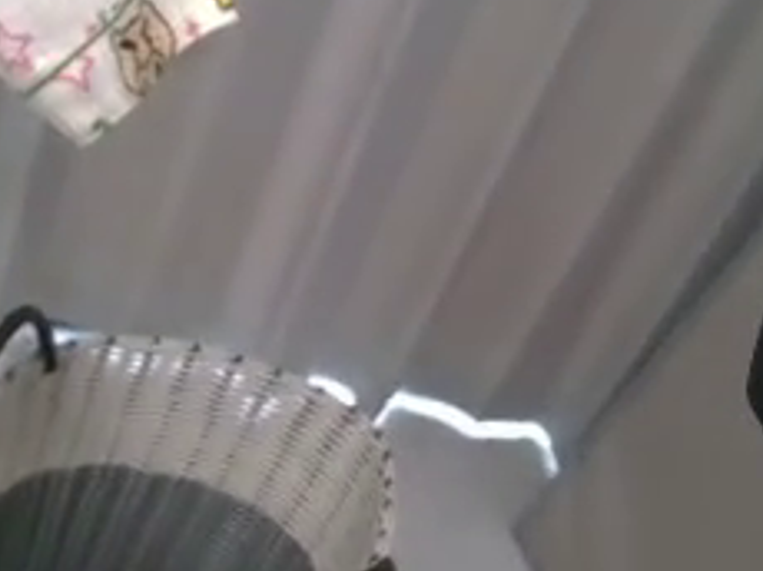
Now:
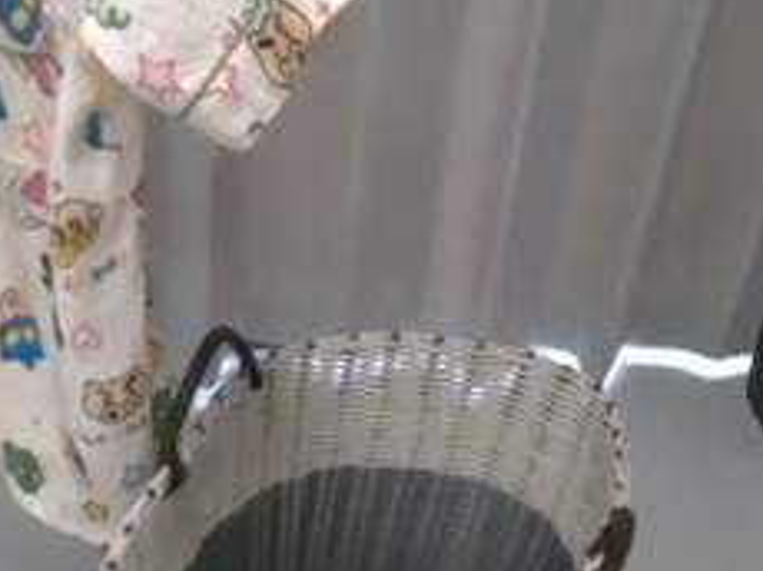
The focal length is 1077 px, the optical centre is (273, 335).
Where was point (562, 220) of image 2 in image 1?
[368, 265]
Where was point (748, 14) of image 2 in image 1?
[572, 113]
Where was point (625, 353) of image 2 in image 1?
[398, 400]
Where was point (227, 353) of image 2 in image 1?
[28, 333]
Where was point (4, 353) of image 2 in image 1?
out of view
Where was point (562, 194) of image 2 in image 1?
[373, 239]
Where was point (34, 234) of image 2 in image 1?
out of view
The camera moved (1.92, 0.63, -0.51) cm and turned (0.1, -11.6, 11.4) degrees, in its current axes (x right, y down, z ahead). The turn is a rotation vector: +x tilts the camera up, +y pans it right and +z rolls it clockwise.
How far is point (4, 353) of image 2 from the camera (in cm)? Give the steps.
Same point in image 1: out of view, so can't triangulate
Estimated depth ≈ 79.6 cm
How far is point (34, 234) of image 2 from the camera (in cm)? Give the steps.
Same point in image 1: out of view, so can't triangulate
Estimated depth ≈ 71.9 cm
